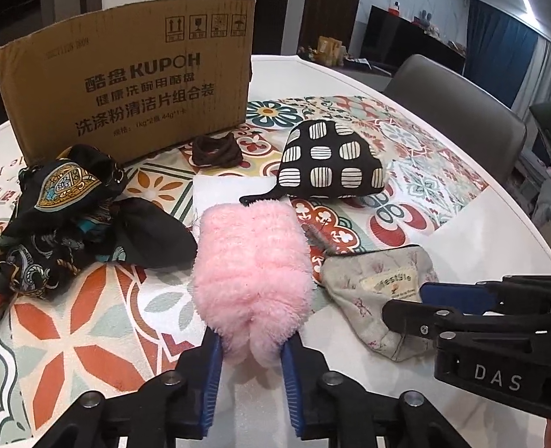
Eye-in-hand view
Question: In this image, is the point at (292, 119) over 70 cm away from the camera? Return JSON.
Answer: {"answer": false}

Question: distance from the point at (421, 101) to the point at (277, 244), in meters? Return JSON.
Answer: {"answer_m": 0.631}

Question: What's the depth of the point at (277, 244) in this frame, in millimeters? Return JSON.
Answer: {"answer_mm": 123}

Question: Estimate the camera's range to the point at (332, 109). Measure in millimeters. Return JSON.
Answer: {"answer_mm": 397}

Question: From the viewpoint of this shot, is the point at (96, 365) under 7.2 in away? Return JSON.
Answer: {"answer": true}

